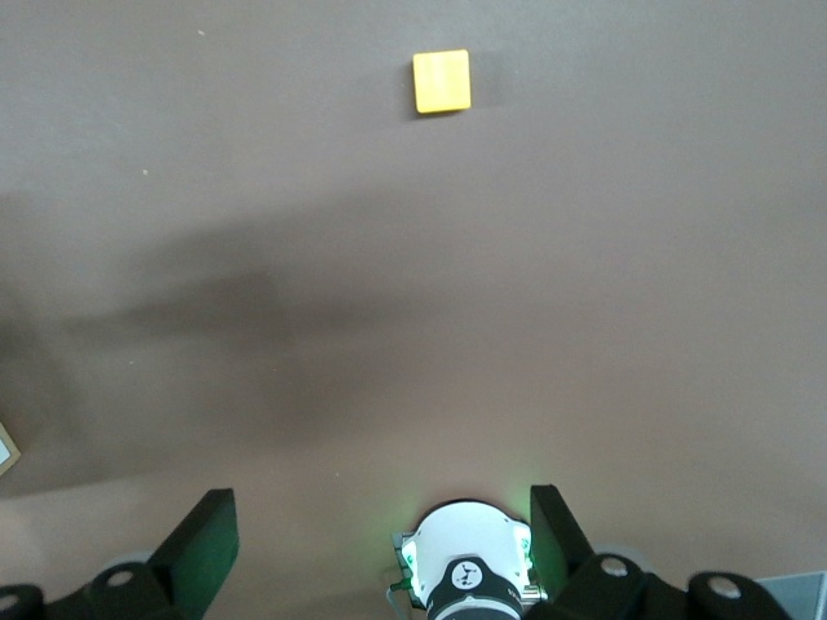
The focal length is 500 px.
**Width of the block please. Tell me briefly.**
Probably around 5.2 cm.

